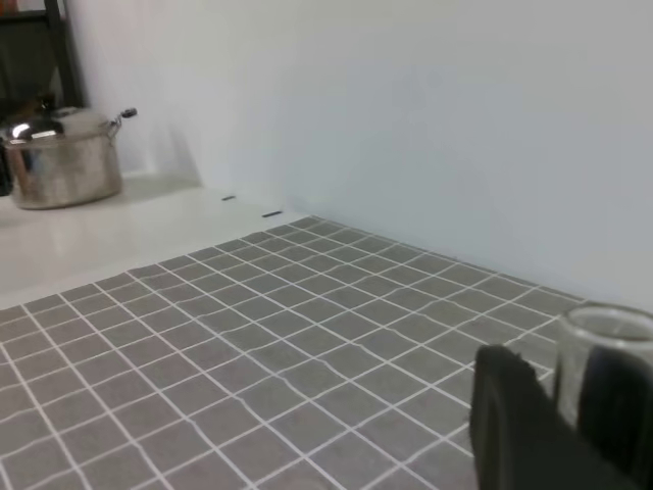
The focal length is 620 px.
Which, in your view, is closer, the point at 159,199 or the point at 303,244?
the point at 303,244

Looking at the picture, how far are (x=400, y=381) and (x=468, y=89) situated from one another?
0.312 metres

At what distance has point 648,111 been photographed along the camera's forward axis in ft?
1.598

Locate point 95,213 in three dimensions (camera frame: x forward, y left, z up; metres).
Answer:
(1.035, 0.365, 0.080)

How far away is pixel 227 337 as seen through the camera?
1.839ft

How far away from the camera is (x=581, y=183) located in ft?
1.812

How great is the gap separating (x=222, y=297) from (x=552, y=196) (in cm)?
33.9

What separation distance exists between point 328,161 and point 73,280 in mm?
355

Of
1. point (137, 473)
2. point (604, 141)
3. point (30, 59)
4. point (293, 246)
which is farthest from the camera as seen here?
point (30, 59)

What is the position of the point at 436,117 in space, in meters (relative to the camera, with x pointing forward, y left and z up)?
(0.663, -0.128, 0.154)

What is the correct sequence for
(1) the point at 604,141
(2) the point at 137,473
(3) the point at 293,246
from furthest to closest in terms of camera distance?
(3) the point at 293,246, (1) the point at 604,141, (2) the point at 137,473

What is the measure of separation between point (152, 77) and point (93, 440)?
935 millimetres

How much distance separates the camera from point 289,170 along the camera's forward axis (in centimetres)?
92.3

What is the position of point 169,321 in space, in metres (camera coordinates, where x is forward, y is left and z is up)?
(0.604, 0.142, -0.057)

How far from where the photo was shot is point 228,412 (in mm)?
448

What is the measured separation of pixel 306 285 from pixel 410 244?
0.534 feet

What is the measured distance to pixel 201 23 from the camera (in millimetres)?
1003

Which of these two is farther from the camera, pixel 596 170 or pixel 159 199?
pixel 159 199

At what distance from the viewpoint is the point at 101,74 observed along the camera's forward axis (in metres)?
1.442

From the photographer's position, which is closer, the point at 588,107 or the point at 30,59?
the point at 588,107

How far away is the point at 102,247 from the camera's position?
0.855 m

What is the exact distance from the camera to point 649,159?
498 millimetres

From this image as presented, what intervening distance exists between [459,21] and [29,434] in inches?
20.35
